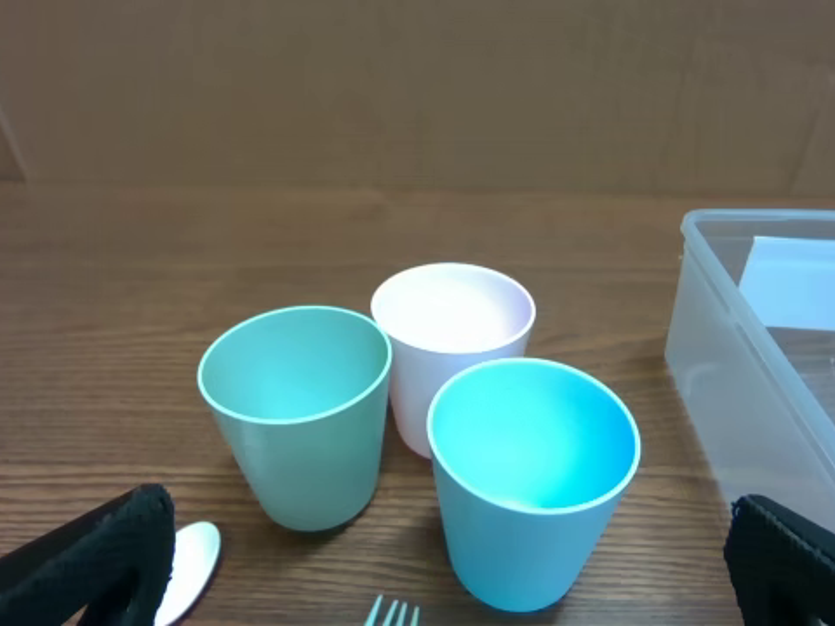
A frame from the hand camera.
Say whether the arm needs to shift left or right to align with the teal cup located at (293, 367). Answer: left
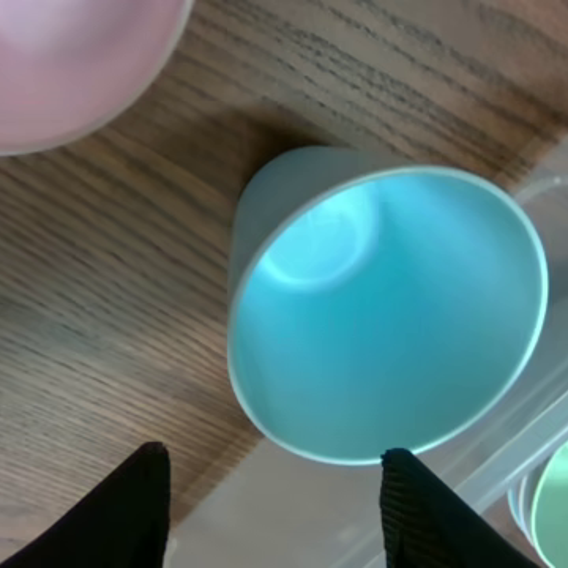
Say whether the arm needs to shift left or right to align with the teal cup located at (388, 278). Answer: right
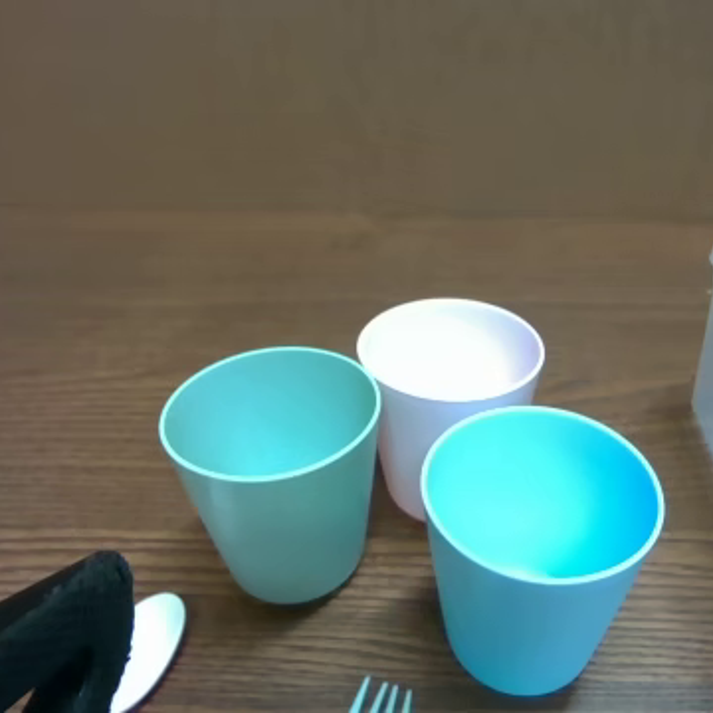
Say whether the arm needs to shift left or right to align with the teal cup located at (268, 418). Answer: left
